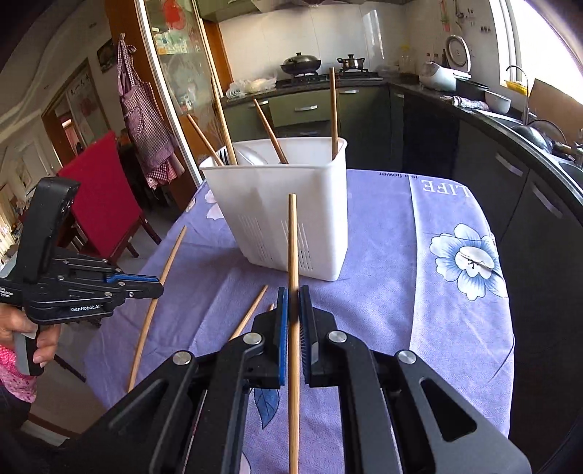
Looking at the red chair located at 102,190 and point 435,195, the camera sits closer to point 435,195.
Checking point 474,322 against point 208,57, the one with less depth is point 474,322.
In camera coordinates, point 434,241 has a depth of 27.8 centimeters.
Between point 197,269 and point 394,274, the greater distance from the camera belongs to point 197,269.
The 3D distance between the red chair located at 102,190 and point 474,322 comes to 141.7 centimeters.
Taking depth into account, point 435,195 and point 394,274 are 20.7 centimeters apart.
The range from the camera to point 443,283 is 22.9 centimeters.
